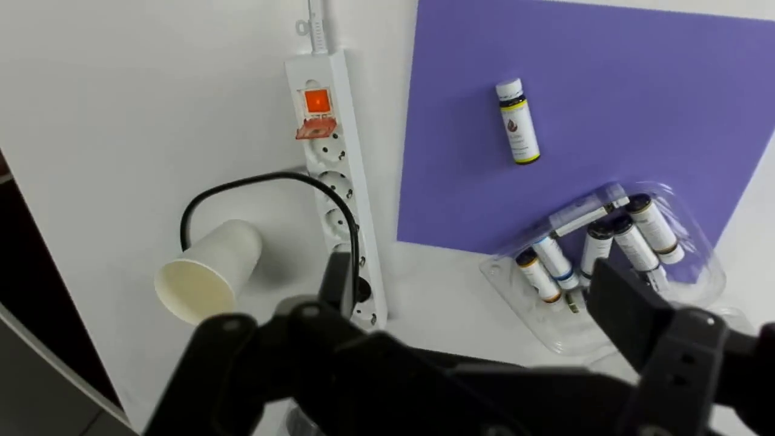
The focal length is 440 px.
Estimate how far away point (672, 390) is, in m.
0.082
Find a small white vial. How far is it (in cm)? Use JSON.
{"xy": [515, 111], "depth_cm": 40.3}
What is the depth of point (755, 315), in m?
0.493
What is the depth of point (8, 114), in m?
0.521
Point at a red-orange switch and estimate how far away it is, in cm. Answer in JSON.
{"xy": [318, 105], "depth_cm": 41.6}
